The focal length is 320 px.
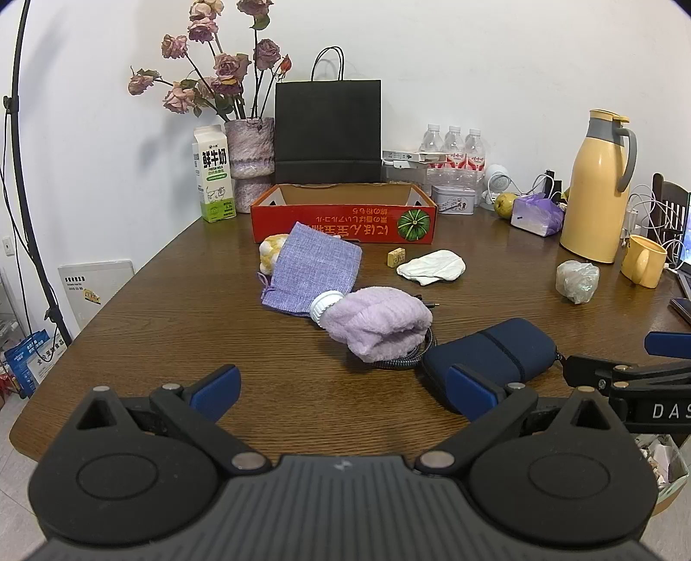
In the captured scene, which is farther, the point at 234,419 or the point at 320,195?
the point at 320,195

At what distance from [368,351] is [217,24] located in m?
0.933

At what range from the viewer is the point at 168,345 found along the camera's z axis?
1.020ft

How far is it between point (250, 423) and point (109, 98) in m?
1.057

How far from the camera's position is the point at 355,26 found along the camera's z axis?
0.645 meters

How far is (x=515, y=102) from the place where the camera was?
2.416ft

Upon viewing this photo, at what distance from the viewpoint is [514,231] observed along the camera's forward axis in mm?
655

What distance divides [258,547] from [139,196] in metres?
1.067

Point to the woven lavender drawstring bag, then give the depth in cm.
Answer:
(312,271), 37.9 cm

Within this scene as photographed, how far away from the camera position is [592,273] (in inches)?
13.38

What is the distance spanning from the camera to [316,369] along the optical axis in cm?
28.5

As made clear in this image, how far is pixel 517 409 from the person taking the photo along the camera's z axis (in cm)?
7.5

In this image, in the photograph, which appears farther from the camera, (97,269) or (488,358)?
(97,269)

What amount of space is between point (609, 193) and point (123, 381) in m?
0.799

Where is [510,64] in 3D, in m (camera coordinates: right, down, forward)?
(0.489, -0.654, 0.679)

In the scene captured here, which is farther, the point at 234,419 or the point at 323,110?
the point at 323,110

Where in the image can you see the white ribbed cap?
(326, 306)

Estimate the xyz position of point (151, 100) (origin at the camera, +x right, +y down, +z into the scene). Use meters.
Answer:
(-0.562, -0.551, 0.701)

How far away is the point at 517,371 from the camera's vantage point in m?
0.237
